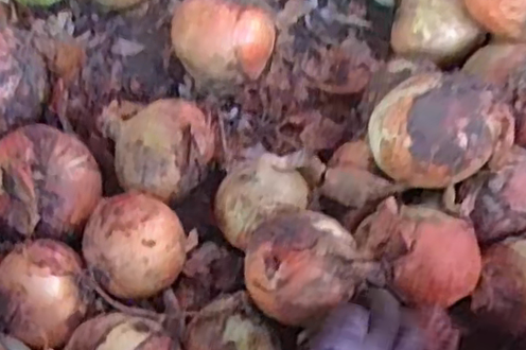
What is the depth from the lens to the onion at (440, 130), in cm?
47.2
